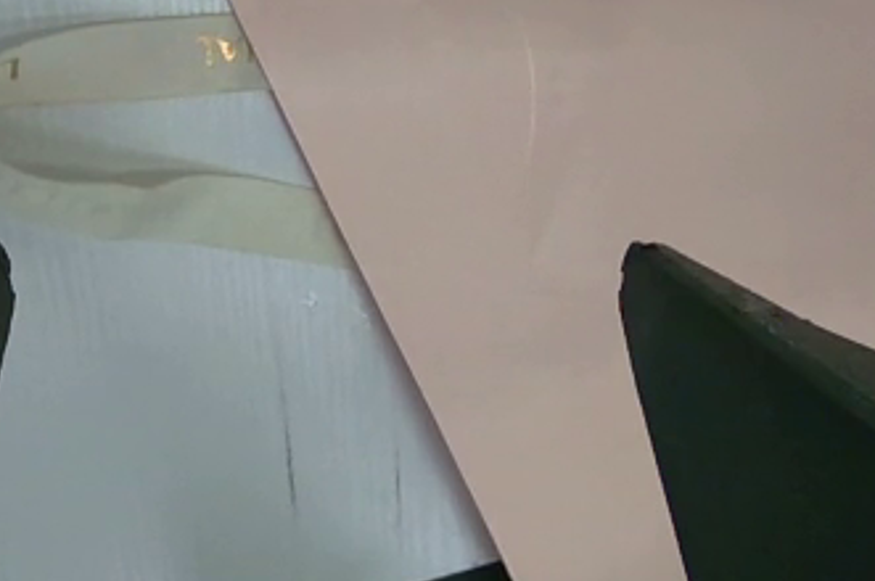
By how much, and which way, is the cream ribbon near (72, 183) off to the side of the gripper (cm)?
left 7.4 centimetres
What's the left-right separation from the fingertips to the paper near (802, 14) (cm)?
right 18.6 centimetres
